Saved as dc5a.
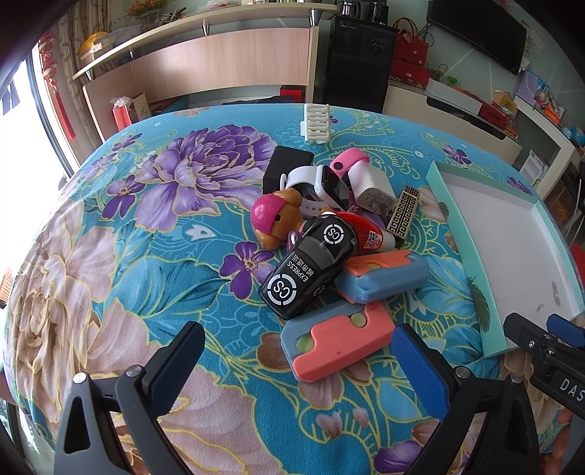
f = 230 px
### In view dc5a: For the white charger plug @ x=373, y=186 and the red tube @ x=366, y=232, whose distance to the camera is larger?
The white charger plug

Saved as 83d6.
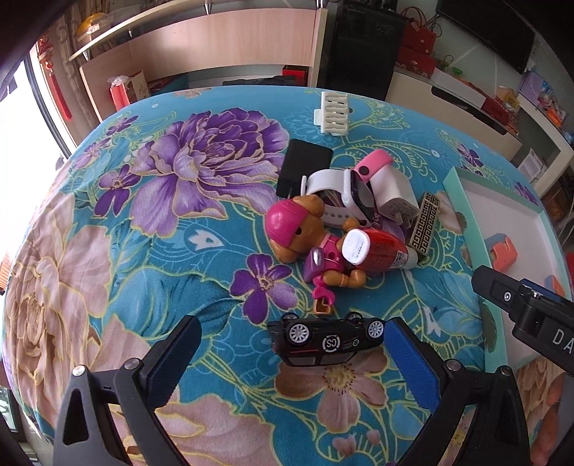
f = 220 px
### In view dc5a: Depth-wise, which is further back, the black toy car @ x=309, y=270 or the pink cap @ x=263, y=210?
The pink cap

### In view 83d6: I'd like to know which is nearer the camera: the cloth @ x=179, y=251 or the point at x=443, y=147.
The cloth @ x=179, y=251

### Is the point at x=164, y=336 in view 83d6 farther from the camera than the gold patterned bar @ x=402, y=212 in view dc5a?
No

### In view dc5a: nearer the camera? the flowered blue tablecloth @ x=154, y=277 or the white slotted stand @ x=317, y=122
The flowered blue tablecloth

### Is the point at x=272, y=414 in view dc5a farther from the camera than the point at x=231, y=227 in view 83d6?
No

